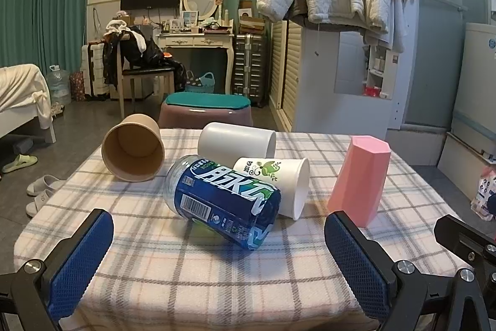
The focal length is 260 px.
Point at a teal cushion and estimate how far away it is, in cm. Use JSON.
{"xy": [206, 100], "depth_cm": 92.9}
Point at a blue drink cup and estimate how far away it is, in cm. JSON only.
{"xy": [224, 202], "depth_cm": 22.7}
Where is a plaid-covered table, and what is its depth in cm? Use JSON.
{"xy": [186, 271], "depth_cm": 21.4}
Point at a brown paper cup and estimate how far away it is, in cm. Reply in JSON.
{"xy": [133, 147], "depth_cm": 39.7}
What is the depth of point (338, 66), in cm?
120.6
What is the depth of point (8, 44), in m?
2.29
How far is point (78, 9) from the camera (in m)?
2.67
